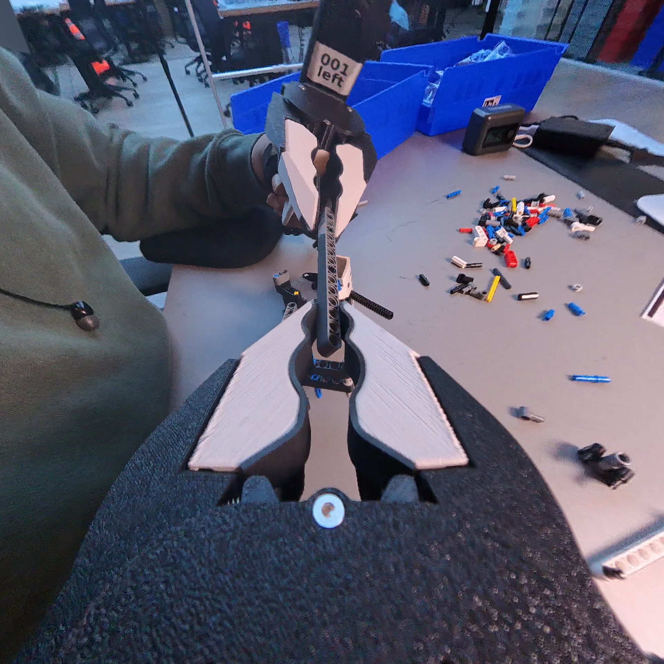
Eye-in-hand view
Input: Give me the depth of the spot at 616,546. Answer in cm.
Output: 16.0 centimetres
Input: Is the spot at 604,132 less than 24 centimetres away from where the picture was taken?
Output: no
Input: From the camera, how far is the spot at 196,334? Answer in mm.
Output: 279 millimetres
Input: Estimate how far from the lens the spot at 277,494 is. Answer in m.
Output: 0.187 metres
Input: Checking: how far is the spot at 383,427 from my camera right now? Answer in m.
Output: 0.072 metres
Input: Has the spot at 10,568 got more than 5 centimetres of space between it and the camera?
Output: yes
